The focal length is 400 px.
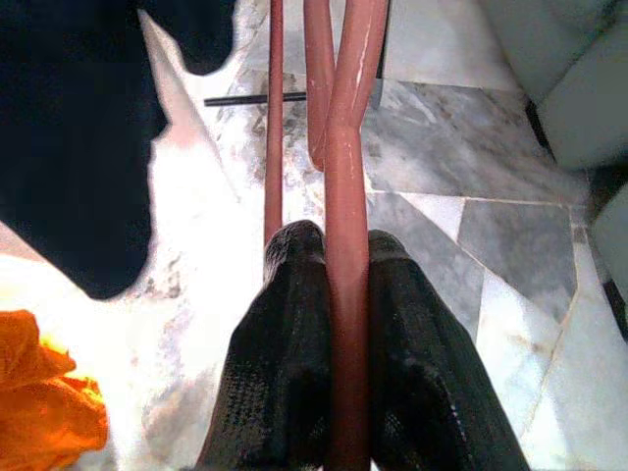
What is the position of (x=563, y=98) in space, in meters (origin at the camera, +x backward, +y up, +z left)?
(-0.791, 0.266, -0.499)

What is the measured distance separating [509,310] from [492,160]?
0.334 meters

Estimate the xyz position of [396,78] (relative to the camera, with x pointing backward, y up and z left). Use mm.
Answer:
(-956, 370, -199)

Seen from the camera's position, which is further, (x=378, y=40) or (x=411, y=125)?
(x=411, y=125)

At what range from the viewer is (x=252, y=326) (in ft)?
0.204

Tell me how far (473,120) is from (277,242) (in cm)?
95.7

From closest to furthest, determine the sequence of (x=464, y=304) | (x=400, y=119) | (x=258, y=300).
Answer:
(x=258, y=300) < (x=464, y=304) < (x=400, y=119)

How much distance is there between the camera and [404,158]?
2.851 feet

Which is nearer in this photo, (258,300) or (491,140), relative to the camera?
(258,300)

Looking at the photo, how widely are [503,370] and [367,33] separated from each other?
0.768 m

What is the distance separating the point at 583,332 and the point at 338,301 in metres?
0.863

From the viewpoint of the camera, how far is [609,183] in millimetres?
862

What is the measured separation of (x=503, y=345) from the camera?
2.386ft

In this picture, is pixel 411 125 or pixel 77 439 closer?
pixel 77 439

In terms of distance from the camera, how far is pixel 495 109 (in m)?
0.938

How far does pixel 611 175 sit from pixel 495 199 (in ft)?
0.798

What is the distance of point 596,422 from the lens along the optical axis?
27.07 inches

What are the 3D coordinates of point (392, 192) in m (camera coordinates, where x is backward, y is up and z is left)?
(-0.834, 0.082, -0.165)

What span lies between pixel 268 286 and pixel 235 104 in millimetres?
896

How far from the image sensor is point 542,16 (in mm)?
785

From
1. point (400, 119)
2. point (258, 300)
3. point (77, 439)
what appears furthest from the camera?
point (400, 119)

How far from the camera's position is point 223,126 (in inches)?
34.55

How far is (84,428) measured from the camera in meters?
0.591
